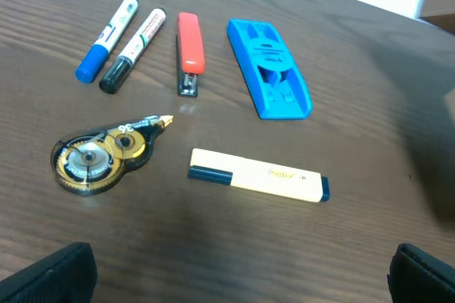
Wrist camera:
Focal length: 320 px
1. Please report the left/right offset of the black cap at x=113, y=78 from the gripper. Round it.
4 inches to the left to line up with the black cap at x=113, y=78.
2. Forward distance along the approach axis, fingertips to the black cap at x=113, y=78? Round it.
The black cap at x=113, y=78: 8 inches.
